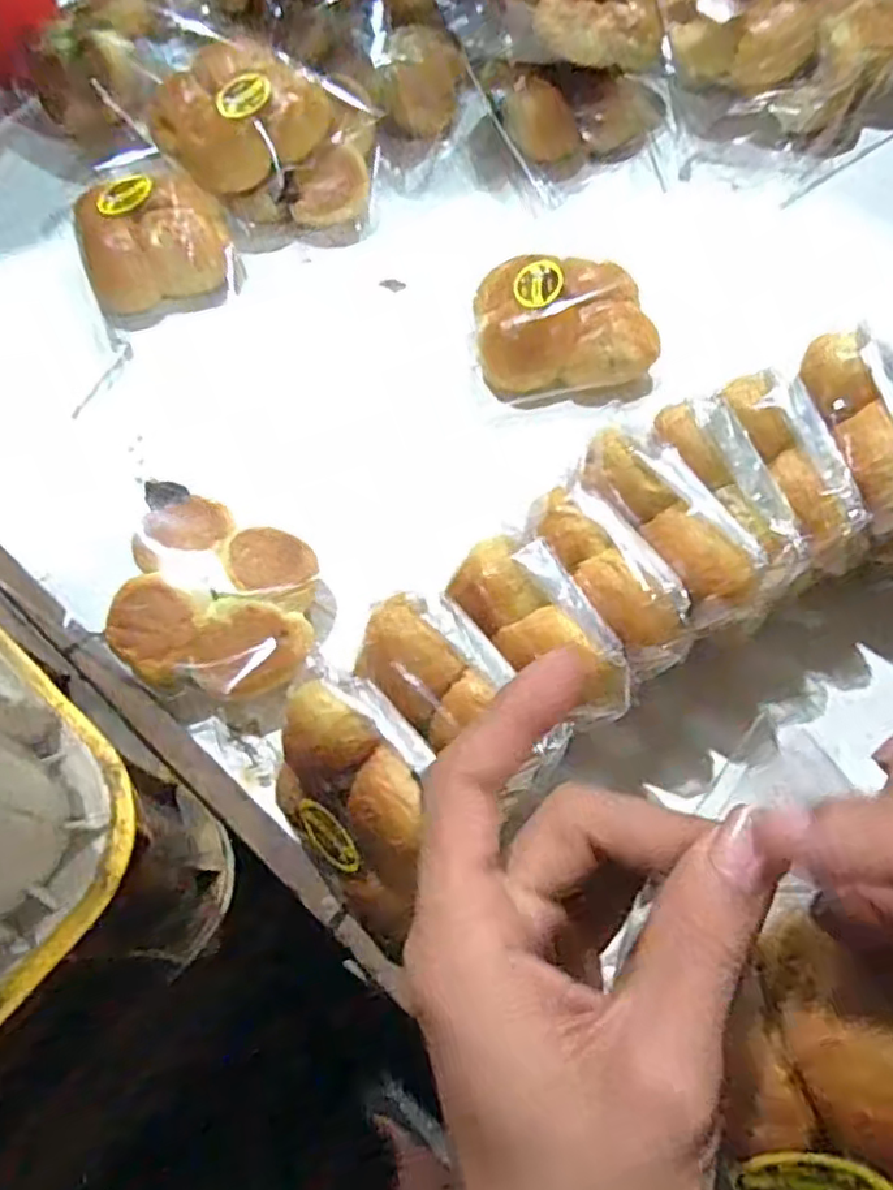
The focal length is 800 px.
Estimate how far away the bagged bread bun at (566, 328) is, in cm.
51.7
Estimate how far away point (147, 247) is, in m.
0.54
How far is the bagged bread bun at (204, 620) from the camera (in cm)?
44.2
